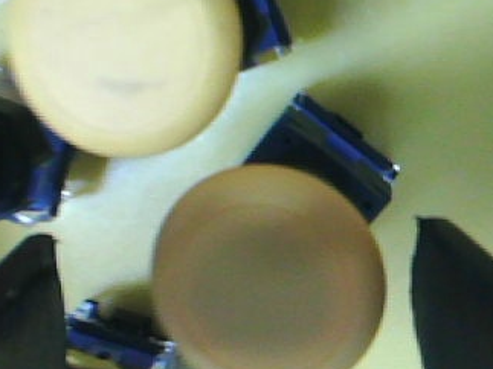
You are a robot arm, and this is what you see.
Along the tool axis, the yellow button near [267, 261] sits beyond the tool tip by 6 millimeters.
